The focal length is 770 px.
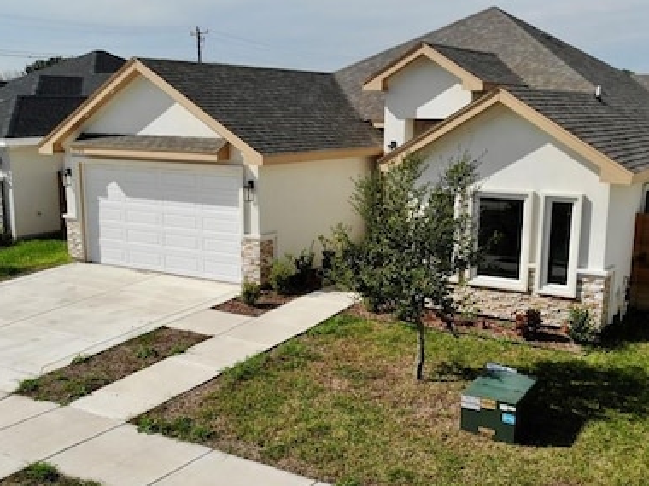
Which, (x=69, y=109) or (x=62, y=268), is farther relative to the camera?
(x=69, y=109)

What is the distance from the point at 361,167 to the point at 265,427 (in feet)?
36.6

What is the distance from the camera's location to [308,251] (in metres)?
18.1

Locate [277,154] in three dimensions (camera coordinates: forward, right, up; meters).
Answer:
(16.36, -0.99, 1.86)

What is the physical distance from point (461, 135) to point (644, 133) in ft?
17.0

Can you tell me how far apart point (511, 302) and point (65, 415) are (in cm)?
794

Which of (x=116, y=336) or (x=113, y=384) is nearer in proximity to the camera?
(x=113, y=384)

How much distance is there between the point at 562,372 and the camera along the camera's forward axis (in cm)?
1160

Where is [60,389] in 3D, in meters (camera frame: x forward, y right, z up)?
(11.36, -3.95, -2.20)

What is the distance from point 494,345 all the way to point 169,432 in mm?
5867

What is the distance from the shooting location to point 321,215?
1852cm

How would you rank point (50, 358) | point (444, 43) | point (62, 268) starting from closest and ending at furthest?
point (50, 358) → point (62, 268) → point (444, 43)

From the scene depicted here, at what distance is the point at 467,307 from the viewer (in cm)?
1431

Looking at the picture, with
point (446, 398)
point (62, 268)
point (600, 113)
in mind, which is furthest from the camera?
point (62, 268)

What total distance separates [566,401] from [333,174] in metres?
9.72

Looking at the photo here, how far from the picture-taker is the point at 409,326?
46.2ft

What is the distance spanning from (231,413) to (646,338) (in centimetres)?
743

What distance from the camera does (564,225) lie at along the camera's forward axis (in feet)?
44.4

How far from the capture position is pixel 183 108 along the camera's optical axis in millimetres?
17257

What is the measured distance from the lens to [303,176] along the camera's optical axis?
1773 centimetres

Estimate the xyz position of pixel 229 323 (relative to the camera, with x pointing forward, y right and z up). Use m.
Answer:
(14.49, -1.80, -1.53)

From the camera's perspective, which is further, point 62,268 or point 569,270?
point 62,268

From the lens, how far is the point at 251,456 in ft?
29.8
